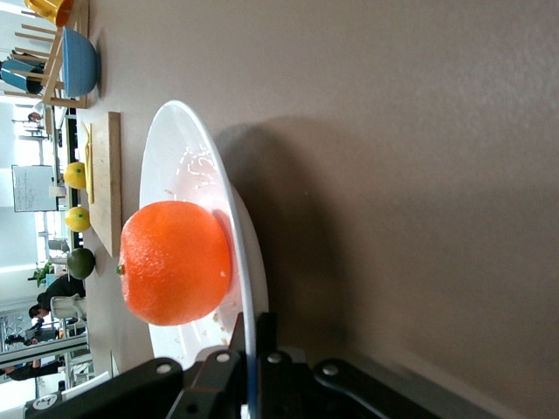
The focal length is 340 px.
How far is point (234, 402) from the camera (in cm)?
11.1
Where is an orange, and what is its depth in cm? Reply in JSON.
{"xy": [173, 270], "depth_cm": 17.0}
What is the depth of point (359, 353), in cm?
13.8
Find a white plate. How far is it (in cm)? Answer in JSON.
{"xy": [183, 169], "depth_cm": 22.9}
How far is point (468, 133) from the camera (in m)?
0.099
